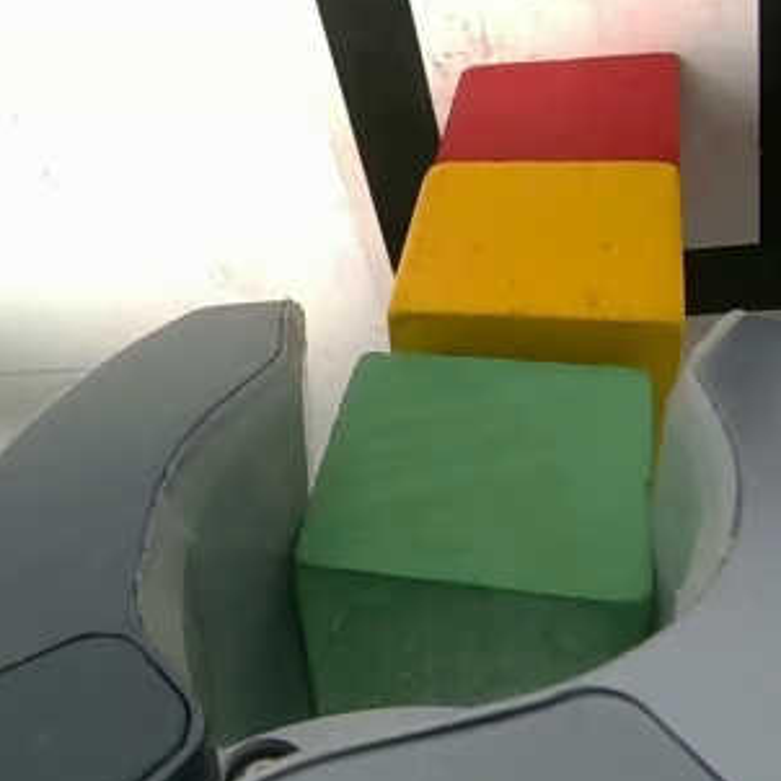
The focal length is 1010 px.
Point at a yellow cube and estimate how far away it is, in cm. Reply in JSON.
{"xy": [534, 259], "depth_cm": 14.5}
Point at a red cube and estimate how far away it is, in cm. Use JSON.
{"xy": [575, 107], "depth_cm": 18.0}
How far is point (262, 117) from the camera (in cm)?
21.8
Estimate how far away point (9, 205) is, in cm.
25.3
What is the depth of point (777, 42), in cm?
18.2
